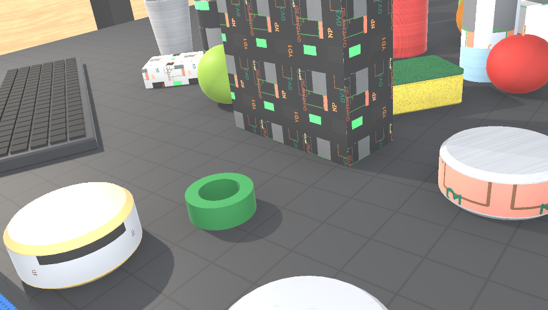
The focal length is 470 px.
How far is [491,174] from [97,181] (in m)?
0.330

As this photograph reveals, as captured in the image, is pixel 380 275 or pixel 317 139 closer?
pixel 380 275

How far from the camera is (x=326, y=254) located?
30.6cm

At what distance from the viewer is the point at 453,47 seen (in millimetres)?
701

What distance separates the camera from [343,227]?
330 millimetres

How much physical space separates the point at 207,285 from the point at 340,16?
21.3 centimetres

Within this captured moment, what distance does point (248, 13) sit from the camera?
42.8 cm

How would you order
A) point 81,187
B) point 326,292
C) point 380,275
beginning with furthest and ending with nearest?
point 81,187 → point 380,275 → point 326,292

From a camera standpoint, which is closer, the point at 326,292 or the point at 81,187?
the point at 326,292

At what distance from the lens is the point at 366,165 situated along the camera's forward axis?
16.01 inches

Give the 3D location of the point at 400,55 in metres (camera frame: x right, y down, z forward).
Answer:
(0.182, -0.144, 0.681)

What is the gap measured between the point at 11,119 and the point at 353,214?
0.448 meters

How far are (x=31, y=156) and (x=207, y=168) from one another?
19.0 centimetres

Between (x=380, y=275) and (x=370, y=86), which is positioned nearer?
(x=380, y=275)

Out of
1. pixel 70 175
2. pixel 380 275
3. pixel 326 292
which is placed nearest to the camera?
pixel 326 292

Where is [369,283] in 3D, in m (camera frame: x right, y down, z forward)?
(0.056, 0.075, 0.277)

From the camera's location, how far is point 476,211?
1.051 ft

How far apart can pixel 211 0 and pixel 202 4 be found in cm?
1.6

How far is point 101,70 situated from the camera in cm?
81.4

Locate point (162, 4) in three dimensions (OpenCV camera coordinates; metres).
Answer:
(-0.172, -0.232, 0.728)

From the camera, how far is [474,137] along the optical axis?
35.3 cm

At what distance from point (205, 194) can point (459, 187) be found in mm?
187

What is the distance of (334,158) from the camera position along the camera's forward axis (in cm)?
41.5
